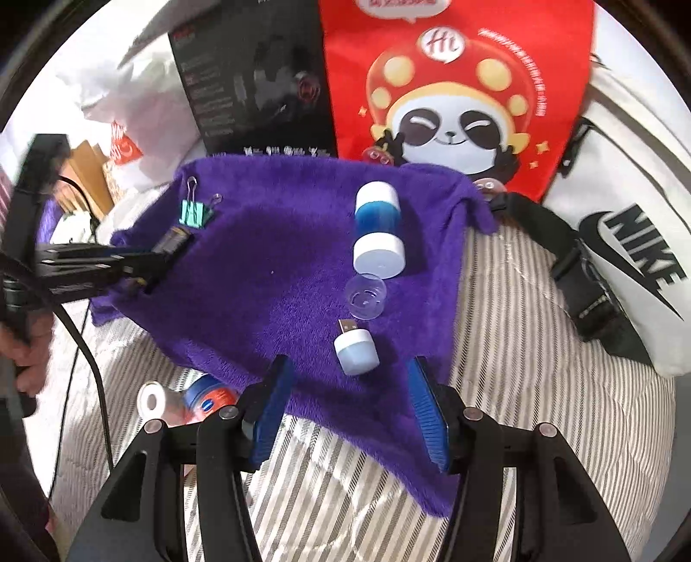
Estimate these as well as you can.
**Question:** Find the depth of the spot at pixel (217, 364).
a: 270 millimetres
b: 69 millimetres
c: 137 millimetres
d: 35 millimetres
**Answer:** c

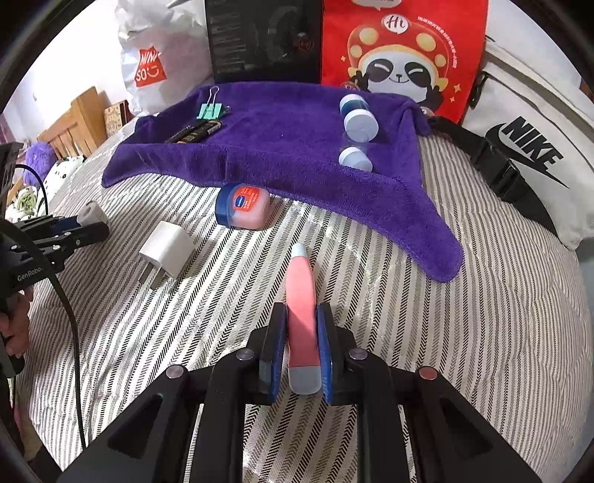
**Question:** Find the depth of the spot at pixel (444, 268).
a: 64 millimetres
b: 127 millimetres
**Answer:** b

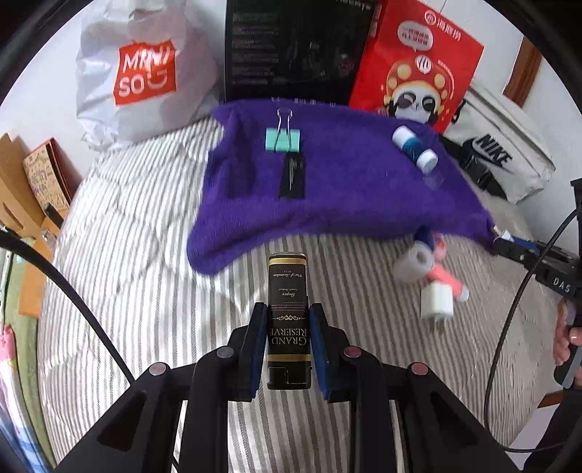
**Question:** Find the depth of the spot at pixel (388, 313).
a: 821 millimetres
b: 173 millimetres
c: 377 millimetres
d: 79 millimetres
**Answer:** b

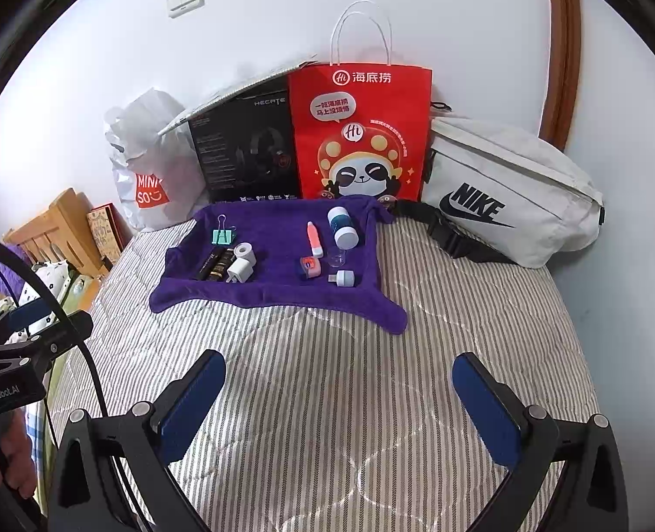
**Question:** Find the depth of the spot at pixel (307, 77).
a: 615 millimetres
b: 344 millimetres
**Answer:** b

